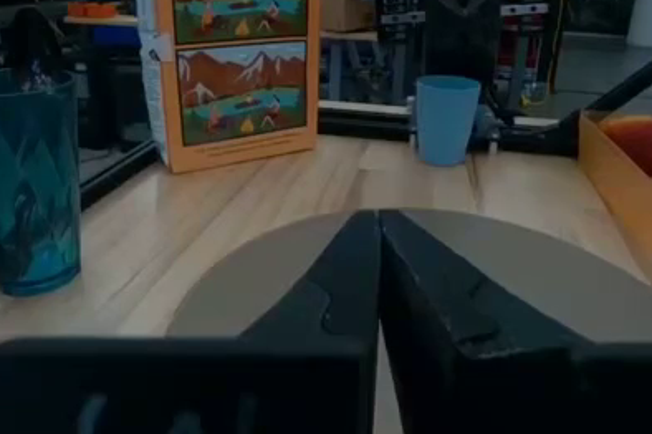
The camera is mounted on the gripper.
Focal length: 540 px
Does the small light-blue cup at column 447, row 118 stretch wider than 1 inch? Yes
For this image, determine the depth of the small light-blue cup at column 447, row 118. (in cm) 66.3 centimeters
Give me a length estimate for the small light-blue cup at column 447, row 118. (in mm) 119 millimeters
